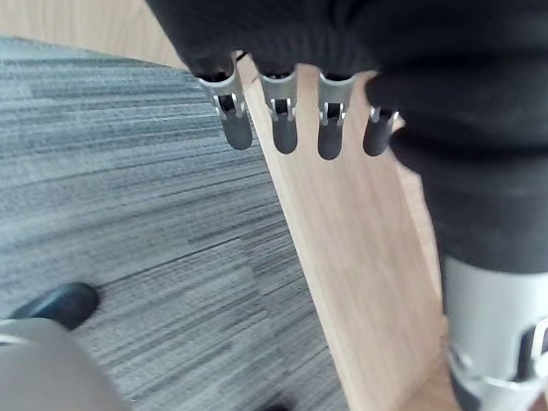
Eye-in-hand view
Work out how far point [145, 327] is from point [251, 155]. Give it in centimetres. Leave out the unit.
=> 34.0
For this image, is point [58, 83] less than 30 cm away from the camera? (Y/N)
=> N.
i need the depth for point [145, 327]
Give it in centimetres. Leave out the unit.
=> 50.1
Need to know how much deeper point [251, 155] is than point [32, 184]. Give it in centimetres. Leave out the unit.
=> 14.1
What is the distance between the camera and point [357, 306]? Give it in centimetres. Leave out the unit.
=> 65.9
